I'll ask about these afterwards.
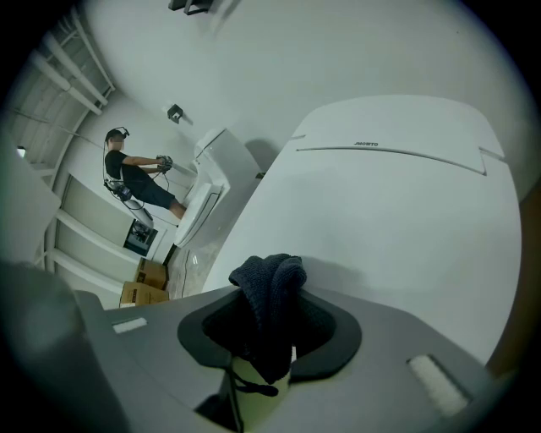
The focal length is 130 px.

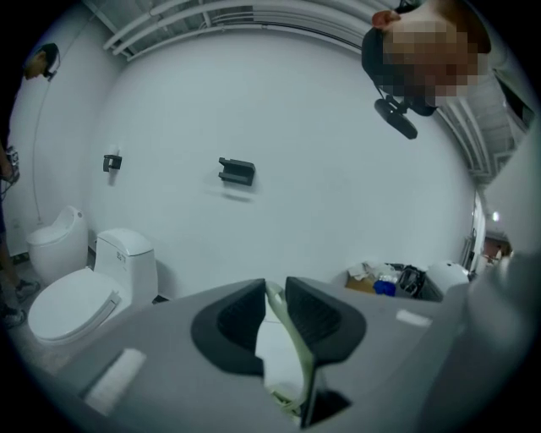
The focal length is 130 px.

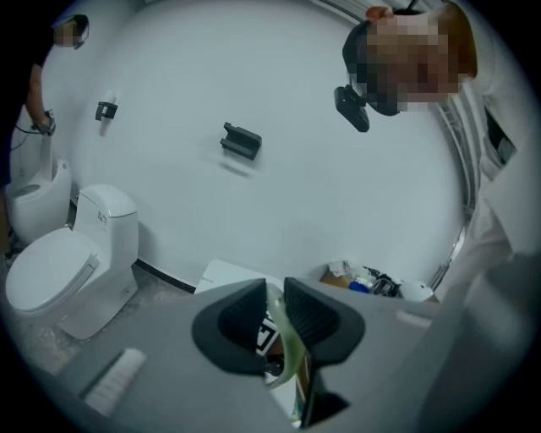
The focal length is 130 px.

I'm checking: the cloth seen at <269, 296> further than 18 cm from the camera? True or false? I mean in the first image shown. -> False
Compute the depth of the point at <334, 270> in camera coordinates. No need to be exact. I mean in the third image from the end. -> 11 cm
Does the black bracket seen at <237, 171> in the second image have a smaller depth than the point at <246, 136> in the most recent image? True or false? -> False
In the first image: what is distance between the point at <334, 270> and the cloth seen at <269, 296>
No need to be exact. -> 7 cm
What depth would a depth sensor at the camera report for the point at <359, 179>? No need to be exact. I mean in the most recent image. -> 64 cm
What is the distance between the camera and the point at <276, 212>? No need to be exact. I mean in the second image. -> 67 cm
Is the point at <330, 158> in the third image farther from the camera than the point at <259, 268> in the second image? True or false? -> False
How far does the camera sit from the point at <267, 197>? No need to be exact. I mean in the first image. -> 23 cm
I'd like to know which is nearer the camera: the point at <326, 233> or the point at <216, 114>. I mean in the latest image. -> The point at <216, 114>
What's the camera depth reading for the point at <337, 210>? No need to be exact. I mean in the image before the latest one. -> 68 cm
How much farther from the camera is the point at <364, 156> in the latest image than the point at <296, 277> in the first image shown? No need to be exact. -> 51 cm
